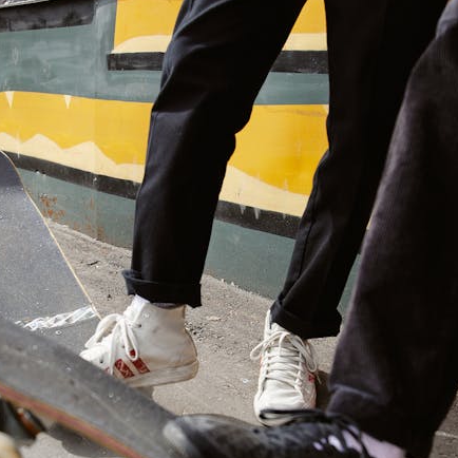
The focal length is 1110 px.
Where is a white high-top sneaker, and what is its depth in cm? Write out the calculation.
Location: (144, 345)
Edges: (88, 341), (196, 349)
Size in the image = √((196 − 88)² + (349 − 341)²) = 108 px
Real size ≈ 16.8 cm
Depth = focal length × real size ÷ size in the image = 1110 × 16.8 ÷ 108 = 172.7 cm
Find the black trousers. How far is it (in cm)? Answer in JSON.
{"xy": [253, 36], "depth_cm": 167.2}
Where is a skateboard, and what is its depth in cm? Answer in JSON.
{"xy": [4, 264], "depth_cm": 196.9}
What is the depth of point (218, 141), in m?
1.68
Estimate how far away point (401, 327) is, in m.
1.21
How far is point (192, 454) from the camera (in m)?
1.19
